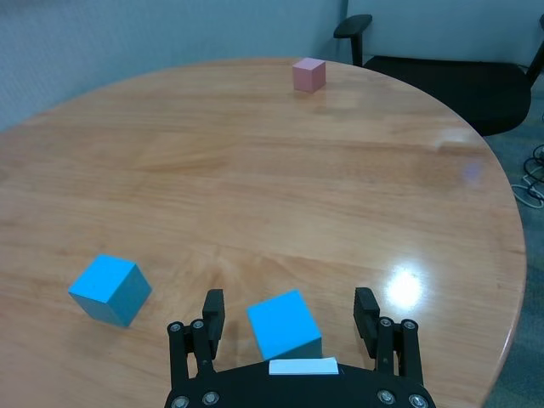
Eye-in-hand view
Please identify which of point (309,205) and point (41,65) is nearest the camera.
point (309,205)
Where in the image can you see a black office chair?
(441,76)
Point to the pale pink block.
(308,75)
